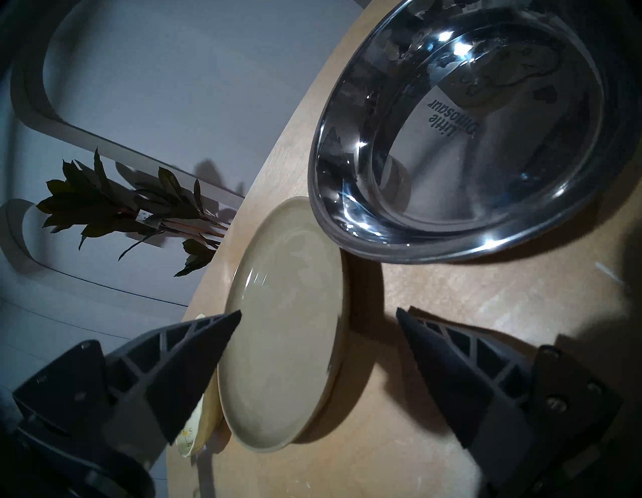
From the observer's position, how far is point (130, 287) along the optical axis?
1909mm

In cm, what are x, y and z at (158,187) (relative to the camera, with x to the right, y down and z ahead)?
(-89.7, -34.5, 129.0)

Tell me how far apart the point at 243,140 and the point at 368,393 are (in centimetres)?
158.7

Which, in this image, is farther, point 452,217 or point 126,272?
point 126,272

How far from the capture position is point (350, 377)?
137 mm

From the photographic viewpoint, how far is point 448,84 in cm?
13.8

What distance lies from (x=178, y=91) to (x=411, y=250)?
1588 mm

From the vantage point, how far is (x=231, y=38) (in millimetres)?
955

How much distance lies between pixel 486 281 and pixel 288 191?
24.2 centimetres

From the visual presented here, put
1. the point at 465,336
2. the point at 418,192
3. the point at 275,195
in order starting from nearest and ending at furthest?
the point at 465,336
the point at 418,192
the point at 275,195

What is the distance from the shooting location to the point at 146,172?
124.4cm

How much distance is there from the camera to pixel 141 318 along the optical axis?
1961 millimetres

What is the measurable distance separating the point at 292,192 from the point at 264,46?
1.155 meters

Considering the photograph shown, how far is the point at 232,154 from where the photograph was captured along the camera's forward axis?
4.863 feet

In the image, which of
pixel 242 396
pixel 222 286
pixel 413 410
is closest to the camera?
pixel 413 410

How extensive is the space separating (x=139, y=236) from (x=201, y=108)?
0.903 meters

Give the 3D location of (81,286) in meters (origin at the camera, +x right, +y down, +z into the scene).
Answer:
(-1.949, 0.317, 1.696)

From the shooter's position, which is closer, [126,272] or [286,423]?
[286,423]

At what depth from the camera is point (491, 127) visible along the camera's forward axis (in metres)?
0.109

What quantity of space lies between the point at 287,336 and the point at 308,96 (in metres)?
0.332

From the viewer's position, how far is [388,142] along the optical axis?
6.59 inches

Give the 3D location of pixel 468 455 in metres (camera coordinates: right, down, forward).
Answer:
(0.059, 0.080, 0.076)

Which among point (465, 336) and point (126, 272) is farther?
point (126, 272)
